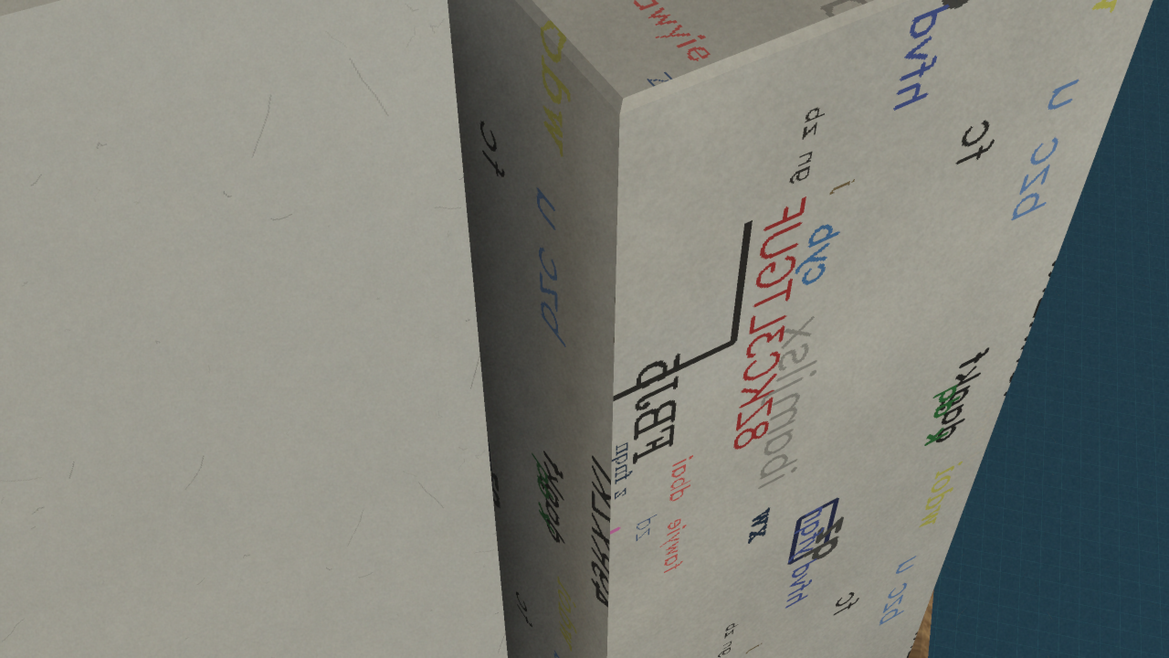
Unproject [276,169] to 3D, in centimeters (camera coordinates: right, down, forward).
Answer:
(-2.5, -1.3, 11.4)

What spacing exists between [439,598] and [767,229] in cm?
6.7

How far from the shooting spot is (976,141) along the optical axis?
14.8 cm

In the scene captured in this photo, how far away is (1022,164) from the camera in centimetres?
15.6

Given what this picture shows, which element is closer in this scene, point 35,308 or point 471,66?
point 35,308

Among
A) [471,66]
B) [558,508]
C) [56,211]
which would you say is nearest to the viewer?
[56,211]

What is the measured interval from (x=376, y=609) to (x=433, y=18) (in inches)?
3.31

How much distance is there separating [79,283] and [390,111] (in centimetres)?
2.9

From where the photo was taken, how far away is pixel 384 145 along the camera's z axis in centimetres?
11.8

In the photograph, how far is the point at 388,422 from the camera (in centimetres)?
14.5

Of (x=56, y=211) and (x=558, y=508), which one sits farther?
(x=558, y=508)

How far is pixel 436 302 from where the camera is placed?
0.442ft

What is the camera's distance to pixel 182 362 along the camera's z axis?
0.411ft

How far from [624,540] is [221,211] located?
7.2 cm

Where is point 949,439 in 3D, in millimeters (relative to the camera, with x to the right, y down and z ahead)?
(52, 16, 199)

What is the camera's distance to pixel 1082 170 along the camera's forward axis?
0.542 ft

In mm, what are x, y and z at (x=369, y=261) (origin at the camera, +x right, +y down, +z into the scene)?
(-20, -6, 127)

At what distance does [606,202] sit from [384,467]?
4.3cm

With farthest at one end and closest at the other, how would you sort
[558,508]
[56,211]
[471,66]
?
[558,508], [471,66], [56,211]

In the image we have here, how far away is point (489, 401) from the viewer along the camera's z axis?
189mm

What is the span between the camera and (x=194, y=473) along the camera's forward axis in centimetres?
13.7

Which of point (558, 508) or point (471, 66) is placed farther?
point (558, 508)

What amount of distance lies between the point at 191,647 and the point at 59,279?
0.060 m
